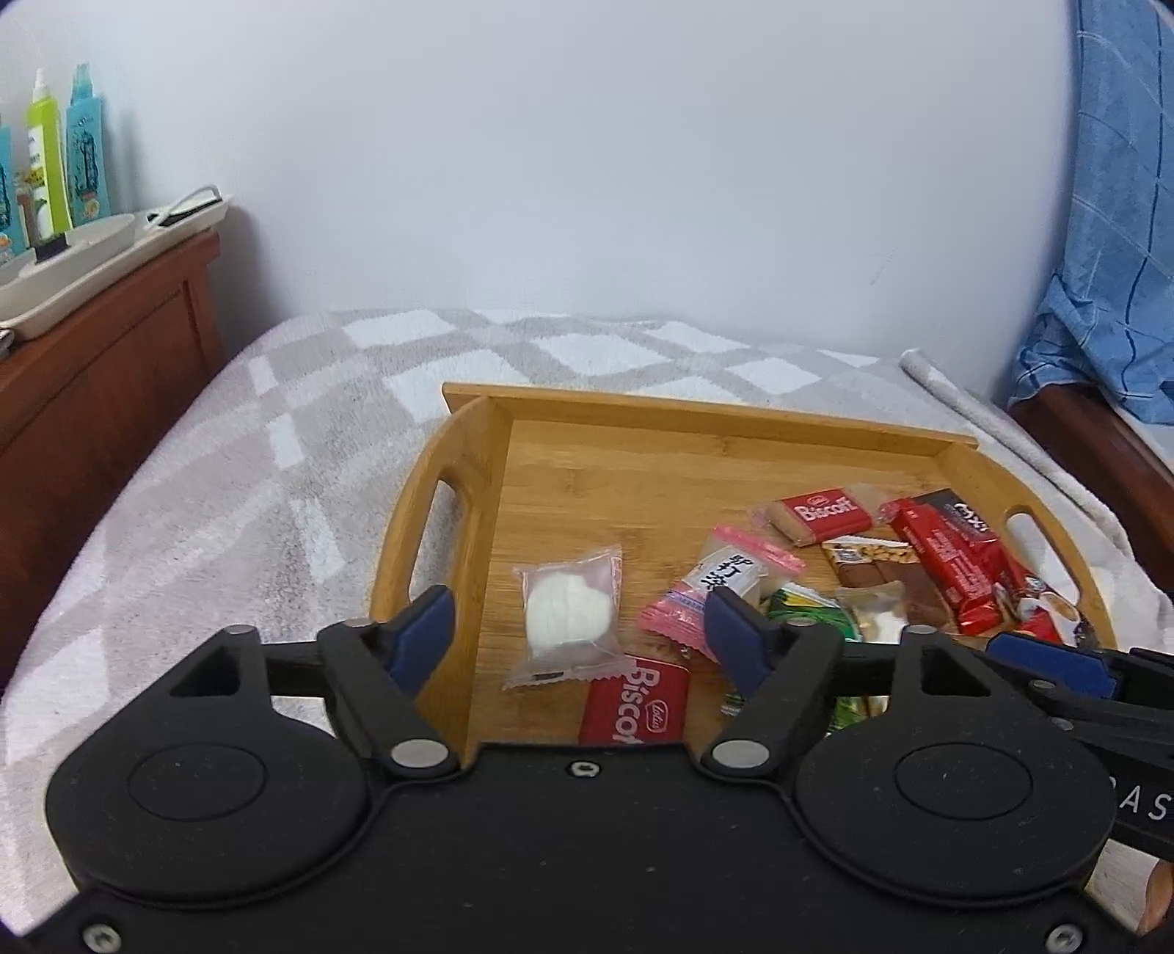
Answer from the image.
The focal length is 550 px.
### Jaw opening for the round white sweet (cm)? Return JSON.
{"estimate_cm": 3.2}

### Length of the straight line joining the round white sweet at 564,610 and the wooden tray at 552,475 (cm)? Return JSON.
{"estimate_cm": 10.3}

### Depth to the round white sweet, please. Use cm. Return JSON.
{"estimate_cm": 19.4}

